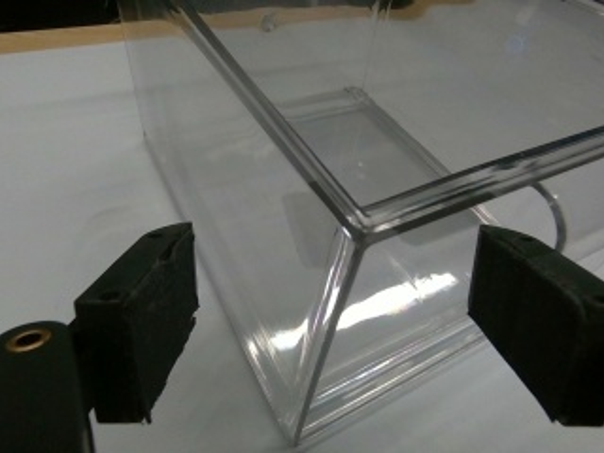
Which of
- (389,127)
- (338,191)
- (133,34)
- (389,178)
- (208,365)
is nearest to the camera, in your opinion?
(338,191)

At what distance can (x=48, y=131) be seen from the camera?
9.28 inches

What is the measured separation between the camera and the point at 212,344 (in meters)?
0.161

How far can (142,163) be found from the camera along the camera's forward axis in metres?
0.226

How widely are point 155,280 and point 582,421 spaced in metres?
0.080

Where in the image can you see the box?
(423, 114)

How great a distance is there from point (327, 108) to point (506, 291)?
22.0cm

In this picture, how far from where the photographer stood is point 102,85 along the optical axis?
0.272 metres

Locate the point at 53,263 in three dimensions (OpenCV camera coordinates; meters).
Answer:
(-0.109, 0.016, 0.177)

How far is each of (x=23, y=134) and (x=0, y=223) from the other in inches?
2.74

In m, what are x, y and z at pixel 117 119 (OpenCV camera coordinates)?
(-0.113, -0.066, 0.249)

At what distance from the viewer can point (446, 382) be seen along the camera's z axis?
0.530 ft

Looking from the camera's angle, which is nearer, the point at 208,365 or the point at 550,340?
the point at 550,340

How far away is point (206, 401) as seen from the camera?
0.481 feet

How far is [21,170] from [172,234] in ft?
0.564

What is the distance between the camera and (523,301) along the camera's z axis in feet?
0.263

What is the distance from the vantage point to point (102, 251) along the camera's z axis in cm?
18.4

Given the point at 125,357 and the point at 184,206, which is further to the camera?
the point at 184,206
